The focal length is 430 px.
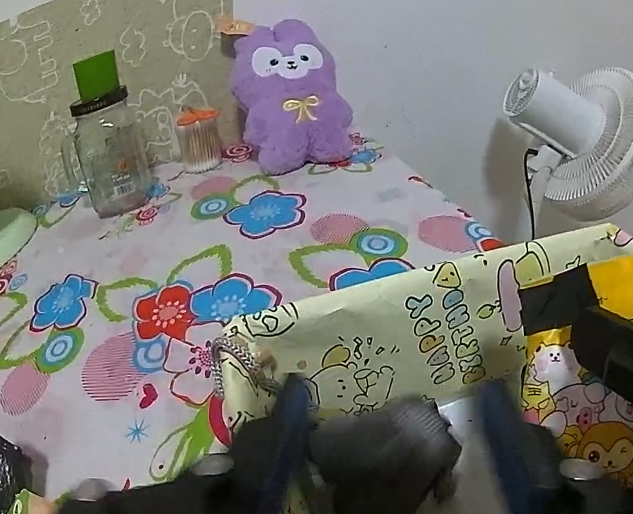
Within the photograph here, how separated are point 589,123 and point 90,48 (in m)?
0.751

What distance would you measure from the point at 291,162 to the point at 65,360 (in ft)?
1.079

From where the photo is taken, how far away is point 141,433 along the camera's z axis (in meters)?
0.227

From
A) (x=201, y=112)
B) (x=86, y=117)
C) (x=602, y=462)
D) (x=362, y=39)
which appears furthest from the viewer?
(x=362, y=39)

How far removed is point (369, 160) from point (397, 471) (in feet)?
1.377

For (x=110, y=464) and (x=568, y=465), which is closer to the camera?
(x=568, y=465)

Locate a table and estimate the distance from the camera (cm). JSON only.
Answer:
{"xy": [122, 344], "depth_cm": 29.1}

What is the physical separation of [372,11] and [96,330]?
55.9cm

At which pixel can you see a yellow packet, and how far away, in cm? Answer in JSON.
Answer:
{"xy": [595, 296], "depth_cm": 10.7}

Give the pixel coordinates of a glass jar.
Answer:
[110, 153]

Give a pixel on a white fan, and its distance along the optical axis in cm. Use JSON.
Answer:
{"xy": [592, 139], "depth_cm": 56.2}

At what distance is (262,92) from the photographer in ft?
1.605

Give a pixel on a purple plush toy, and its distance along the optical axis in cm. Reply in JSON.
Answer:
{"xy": [292, 97], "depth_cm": 48.4}

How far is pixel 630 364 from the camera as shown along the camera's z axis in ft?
0.261

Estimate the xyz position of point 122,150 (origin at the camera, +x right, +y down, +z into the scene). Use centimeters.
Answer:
(-22.2, -11.9, 43.8)

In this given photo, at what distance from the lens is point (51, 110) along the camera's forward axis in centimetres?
50.0

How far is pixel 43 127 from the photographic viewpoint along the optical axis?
20.01 inches

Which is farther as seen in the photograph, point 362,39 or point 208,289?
point 362,39

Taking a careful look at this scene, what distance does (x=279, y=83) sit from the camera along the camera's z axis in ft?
1.590

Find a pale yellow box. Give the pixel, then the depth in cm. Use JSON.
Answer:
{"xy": [387, 315], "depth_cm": 16.4}

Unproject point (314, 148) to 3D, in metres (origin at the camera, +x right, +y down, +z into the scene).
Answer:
(-0.005, -0.130, 0.502)

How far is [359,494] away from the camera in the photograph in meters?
0.155

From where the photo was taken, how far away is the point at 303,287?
0.322m
